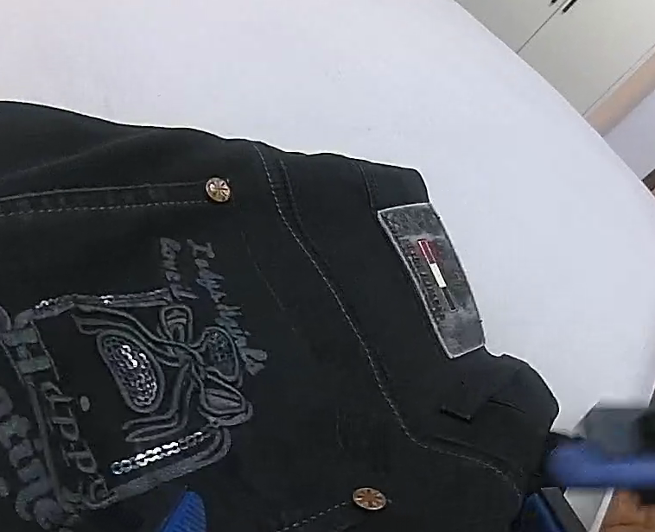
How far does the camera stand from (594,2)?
2.237m

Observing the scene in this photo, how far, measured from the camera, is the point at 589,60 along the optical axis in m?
2.342

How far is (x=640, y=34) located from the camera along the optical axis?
2.195m

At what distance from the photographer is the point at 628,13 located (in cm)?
218.4
